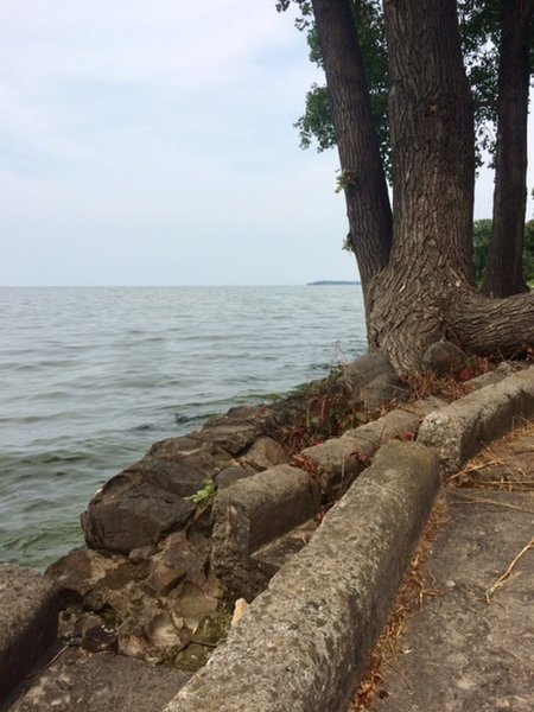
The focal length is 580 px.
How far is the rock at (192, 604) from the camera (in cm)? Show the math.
Opposite edges: (193, 584), (193, 632)
True span ≈ 23.0 cm
Span in pixels = 632 − 584 = 48 px
Distance from the camera = focal length × true span / span in pixels = 580 × 23.0 / 48 = 277.9 cm
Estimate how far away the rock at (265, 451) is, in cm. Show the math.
Opposite edges: (274, 439), (248, 467)
True span ≈ 29.8 cm
Span in pixels = √((274 − 248)² + (467 − 439)²) = 38 px
Distance from the camera = focal length × true span / span in pixels = 580 × 29.8 / 38 = 454.8 cm
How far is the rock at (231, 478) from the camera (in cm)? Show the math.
Opposite edges: (217, 487), (251, 471)
True span ≈ 24.1 cm
Span in pixels = √((251 − 217)² + (487 − 471)²) = 38 px
Distance from the camera = focal length × true span / span in pixels = 580 × 24.1 / 38 = 367.8 cm
